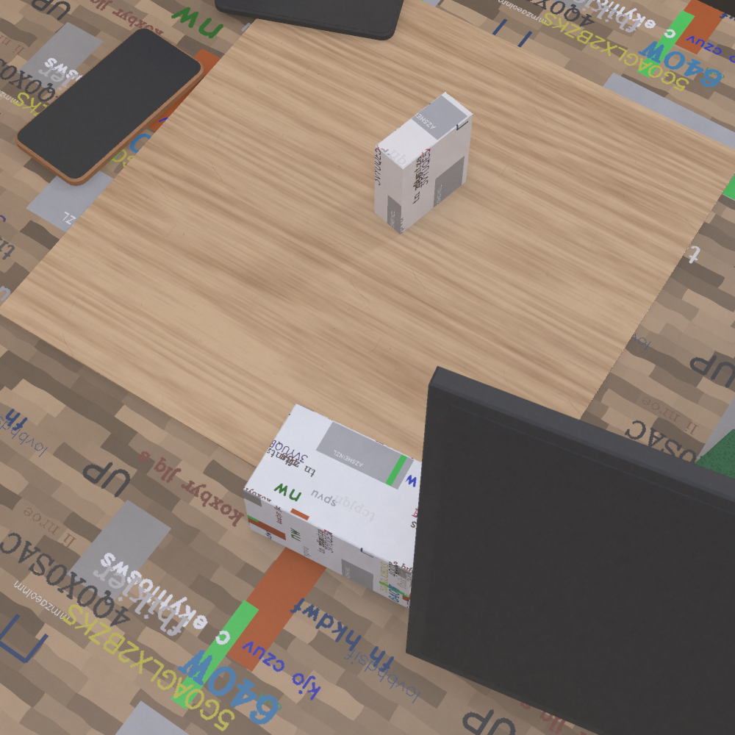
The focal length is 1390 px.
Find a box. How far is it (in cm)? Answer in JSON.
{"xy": [422, 162], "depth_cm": 97.7}
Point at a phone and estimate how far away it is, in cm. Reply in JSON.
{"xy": [109, 106], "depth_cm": 108.2}
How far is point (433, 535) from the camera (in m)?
0.587
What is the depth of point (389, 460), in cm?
87.3
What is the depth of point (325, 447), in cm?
87.7
